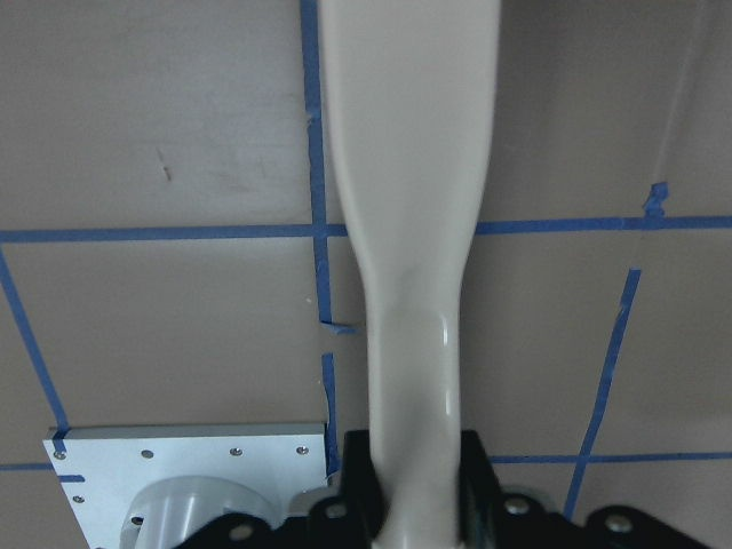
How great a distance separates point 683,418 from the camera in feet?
1.592

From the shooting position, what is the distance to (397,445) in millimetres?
133

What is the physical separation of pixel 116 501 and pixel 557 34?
0.546 meters

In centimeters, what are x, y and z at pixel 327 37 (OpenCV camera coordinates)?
(-1.0, -5.5, 12.3)

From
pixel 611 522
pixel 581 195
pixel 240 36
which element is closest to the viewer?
pixel 611 522

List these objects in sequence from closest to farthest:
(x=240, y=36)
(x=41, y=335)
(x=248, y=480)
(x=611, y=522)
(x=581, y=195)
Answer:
(x=611, y=522) < (x=240, y=36) < (x=581, y=195) < (x=41, y=335) < (x=248, y=480)

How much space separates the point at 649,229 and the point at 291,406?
0.323m

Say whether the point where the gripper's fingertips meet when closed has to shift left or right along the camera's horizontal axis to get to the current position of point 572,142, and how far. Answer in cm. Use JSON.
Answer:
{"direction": "right", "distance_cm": 12.4}

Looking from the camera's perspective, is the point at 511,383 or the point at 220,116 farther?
the point at 511,383

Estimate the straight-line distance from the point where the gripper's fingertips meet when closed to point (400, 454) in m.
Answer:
0.030

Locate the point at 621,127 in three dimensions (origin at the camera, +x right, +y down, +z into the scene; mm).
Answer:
(168, -99, 352)

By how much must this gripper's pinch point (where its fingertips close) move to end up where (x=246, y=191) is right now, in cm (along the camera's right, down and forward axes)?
(-9.8, -11.7, 21.0)

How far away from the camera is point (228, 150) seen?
35.6 cm

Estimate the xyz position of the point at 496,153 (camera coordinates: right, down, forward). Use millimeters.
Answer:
(87, -83, 360)

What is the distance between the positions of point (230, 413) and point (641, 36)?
423mm

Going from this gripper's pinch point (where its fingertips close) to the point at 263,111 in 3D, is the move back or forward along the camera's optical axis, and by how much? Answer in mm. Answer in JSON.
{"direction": "forward", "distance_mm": 183}

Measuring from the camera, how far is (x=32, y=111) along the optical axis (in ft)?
1.118

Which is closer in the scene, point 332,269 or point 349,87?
point 349,87

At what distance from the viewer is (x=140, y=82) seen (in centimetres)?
33.4

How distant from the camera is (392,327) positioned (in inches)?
5.31

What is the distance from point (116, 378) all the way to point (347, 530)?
0.405 meters

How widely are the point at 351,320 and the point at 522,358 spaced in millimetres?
149

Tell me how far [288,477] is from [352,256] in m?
0.236

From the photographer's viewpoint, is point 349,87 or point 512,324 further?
point 512,324

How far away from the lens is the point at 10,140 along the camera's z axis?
35.0cm

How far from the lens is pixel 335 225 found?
384 millimetres

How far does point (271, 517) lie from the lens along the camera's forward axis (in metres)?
0.495
